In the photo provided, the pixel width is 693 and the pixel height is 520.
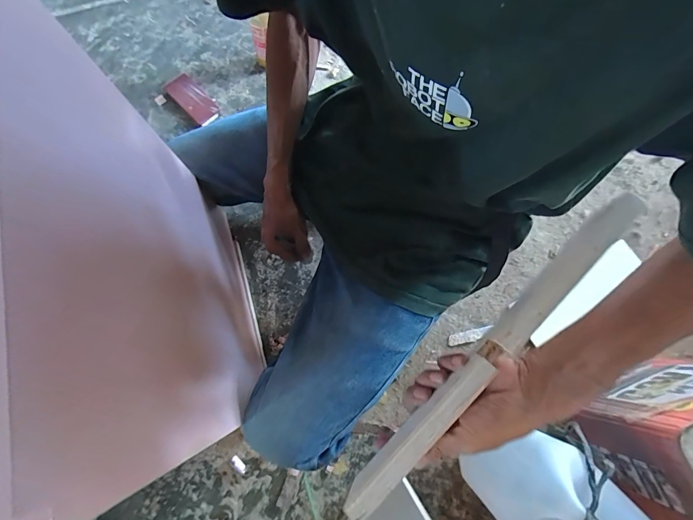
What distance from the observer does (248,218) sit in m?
0.744

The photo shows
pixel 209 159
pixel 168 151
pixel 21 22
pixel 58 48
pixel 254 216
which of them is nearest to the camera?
pixel 21 22

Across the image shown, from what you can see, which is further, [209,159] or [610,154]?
[209,159]

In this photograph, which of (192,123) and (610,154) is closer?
(610,154)

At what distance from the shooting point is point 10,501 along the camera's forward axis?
0.503 ft

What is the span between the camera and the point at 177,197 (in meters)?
0.463

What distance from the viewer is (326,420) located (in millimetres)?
432

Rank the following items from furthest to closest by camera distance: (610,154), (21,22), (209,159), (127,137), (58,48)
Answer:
(209,159) → (127,137) → (58,48) → (21,22) → (610,154)

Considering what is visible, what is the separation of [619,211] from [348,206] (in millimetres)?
287

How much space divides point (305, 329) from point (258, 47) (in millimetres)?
677

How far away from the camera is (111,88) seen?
371 millimetres

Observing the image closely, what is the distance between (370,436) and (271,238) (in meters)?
0.399

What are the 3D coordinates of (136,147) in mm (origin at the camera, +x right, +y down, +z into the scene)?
(-239, -128, 392)

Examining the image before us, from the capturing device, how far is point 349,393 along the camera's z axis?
0.429 meters

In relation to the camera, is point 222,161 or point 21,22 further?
point 222,161

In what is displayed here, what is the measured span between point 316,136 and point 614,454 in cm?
61.4

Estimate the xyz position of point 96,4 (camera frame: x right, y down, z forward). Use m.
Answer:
(-0.648, -0.661, 0.885)

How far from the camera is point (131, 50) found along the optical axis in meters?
0.853

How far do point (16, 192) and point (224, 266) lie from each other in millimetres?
394

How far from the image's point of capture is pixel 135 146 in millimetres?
389

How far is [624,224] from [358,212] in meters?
0.275

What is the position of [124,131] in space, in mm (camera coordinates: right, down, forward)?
(-242, -140, 375)

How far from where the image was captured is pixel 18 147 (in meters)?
0.220
